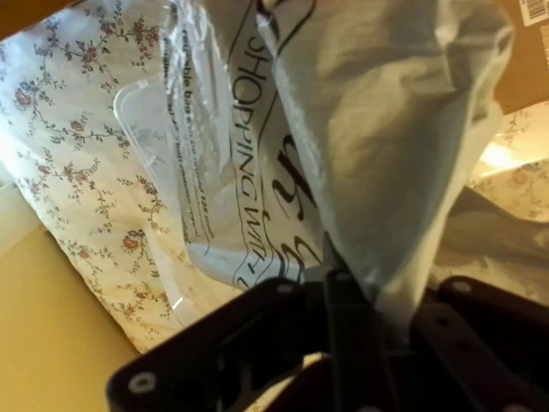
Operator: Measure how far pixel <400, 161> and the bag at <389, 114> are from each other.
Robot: around 0.5 inches
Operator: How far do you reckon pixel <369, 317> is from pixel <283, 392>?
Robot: around 1.1 inches
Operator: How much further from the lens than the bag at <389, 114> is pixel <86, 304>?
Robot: around 38.6 inches
